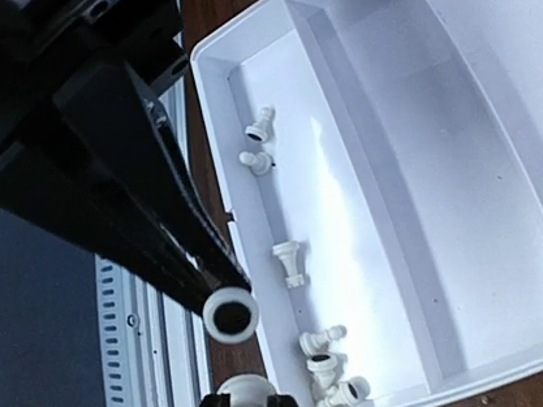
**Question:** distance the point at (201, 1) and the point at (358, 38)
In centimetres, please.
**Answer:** 17.9 centimeters

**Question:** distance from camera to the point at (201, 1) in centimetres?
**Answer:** 38.3 centimeters

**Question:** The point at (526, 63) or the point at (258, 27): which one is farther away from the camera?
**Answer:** The point at (258, 27)

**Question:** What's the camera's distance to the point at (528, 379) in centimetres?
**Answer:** 19.5 centimeters

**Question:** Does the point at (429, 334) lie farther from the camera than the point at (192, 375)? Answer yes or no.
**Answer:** No

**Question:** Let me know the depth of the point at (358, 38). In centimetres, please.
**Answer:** 28.1 centimeters

